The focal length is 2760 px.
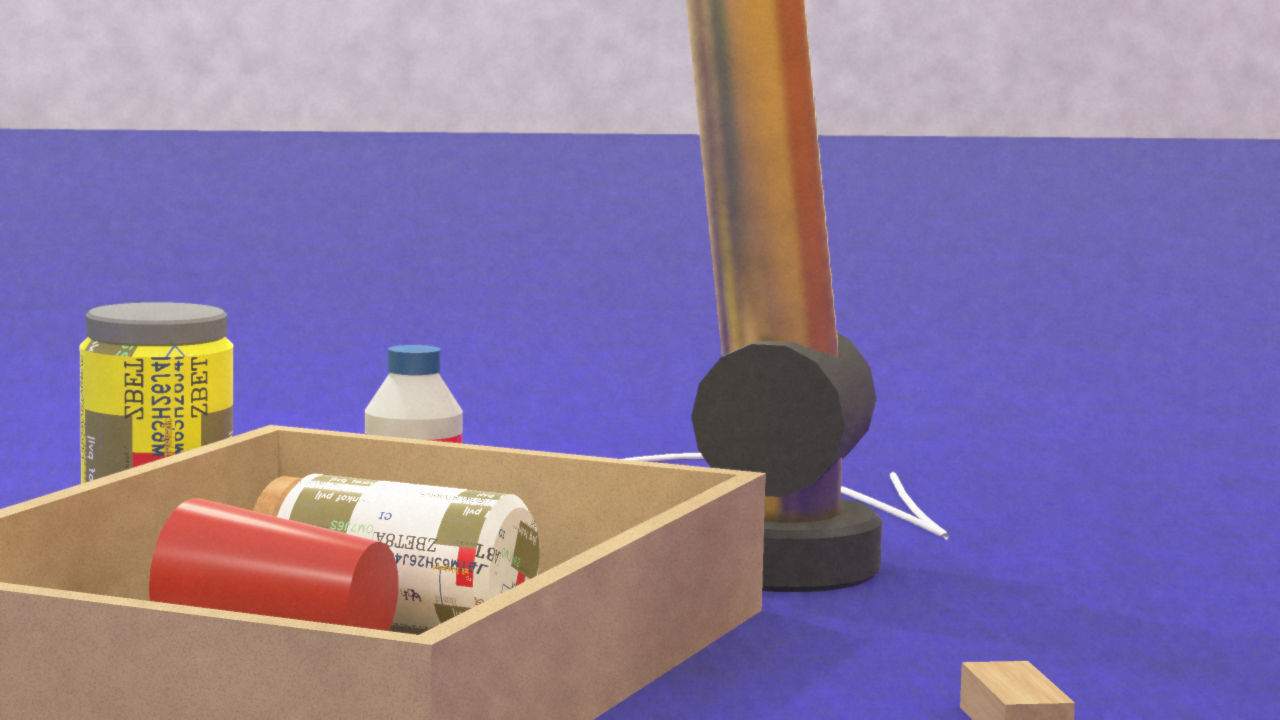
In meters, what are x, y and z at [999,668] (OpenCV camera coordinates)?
(0.168, 0.144, 1.290)

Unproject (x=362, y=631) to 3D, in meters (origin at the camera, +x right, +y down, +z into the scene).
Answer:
(-0.113, 0.110, 1.121)

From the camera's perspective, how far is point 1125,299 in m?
2.81

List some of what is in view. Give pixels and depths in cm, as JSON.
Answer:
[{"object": "cup", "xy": [272, 567], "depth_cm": 131.4}]

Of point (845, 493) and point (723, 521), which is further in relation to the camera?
point (845, 493)

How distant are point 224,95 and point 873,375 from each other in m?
2.75

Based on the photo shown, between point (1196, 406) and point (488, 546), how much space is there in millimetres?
948

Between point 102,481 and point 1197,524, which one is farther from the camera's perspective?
point 1197,524

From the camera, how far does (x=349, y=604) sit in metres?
1.30

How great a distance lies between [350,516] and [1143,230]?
7.367 ft

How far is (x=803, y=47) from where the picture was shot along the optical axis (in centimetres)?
152.2

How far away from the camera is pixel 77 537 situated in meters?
1.38

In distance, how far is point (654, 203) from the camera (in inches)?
145.72

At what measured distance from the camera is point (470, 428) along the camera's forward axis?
2003mm

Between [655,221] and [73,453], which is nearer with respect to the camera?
[73,453]

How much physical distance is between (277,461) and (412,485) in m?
0.18

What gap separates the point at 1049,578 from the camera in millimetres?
1570

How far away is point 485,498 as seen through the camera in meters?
1.39
